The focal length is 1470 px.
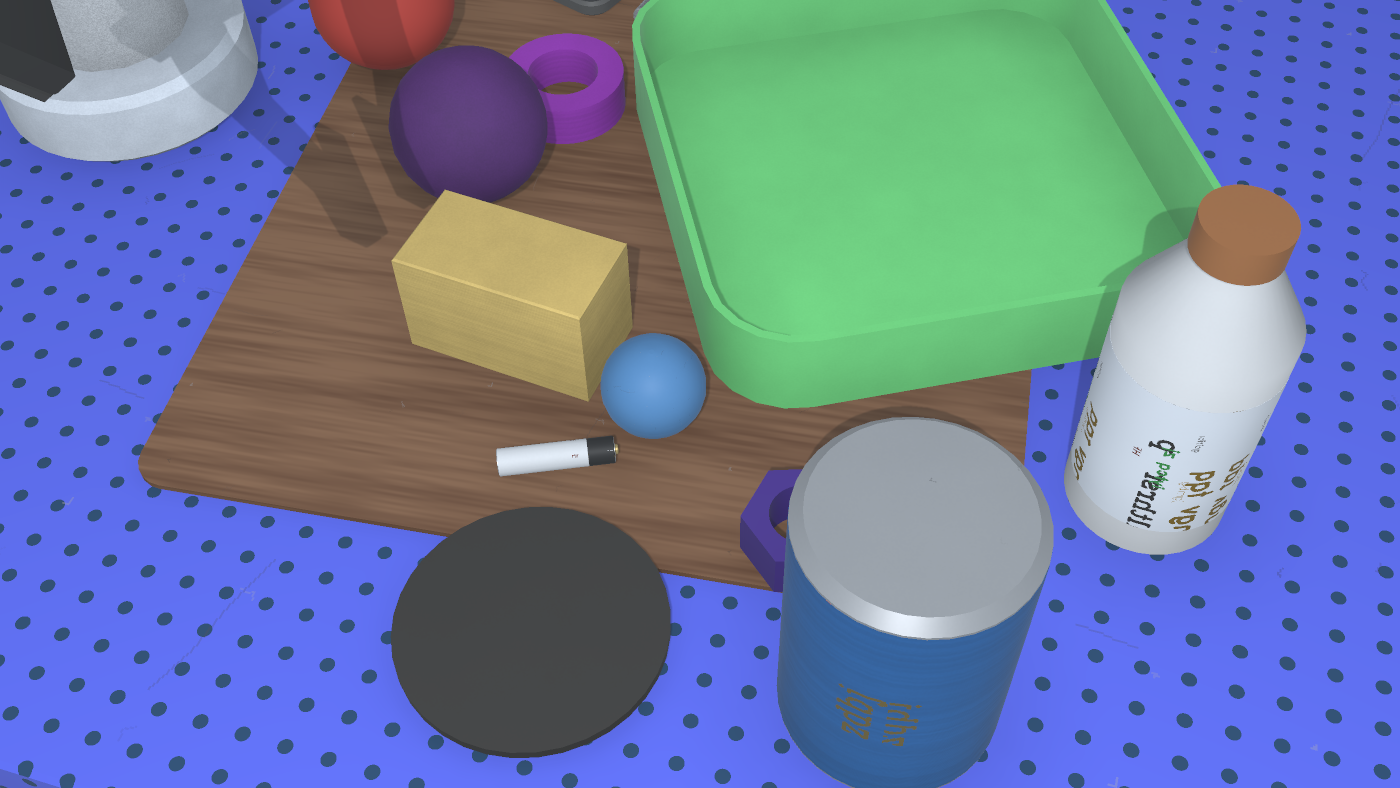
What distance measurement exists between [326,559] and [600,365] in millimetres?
127

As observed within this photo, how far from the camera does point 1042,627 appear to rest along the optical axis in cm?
51.4

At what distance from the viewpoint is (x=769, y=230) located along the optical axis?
628 mm

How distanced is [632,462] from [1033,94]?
274 mm

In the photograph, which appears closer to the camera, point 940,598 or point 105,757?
point 940,598

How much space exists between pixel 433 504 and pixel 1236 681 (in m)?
0.290

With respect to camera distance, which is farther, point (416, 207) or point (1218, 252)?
point (416, 207)

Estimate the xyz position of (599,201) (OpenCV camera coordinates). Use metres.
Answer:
(-0.044, -0.084, 0.644)

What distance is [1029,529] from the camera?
405mm

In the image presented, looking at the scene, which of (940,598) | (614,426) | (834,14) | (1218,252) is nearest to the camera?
(940,598)

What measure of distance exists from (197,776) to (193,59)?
331 millimetres

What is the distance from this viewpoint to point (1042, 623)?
1.688 feet

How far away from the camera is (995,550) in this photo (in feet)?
1.316

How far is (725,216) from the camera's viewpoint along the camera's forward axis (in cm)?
63.3

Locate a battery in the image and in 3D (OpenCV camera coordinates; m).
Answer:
(556, 455), at (-0.053, 0.023, 0.547)

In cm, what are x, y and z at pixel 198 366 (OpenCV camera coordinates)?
(-20.0, -1.1, 58.8)

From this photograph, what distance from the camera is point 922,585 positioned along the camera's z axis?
15.53 inches

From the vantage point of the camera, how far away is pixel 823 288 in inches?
23.89
